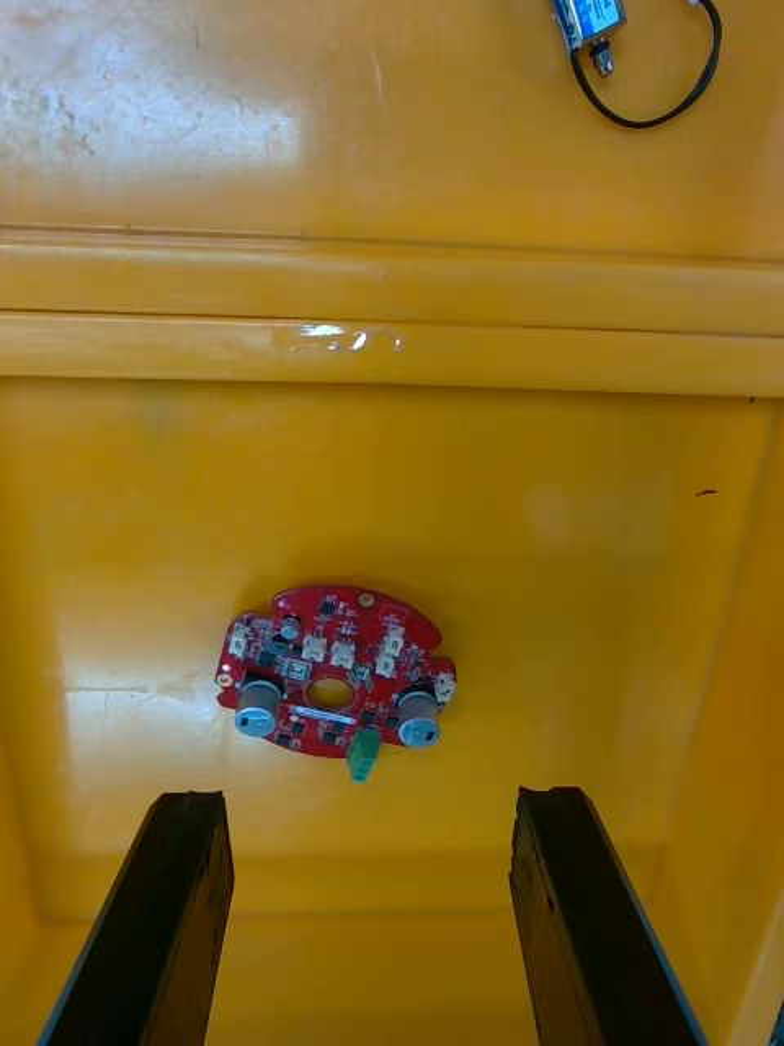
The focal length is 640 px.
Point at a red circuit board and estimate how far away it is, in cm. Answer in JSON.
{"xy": [379, 648], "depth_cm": 24.5}
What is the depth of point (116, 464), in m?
0.228
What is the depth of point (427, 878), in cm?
30.9
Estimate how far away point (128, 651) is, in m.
0.256
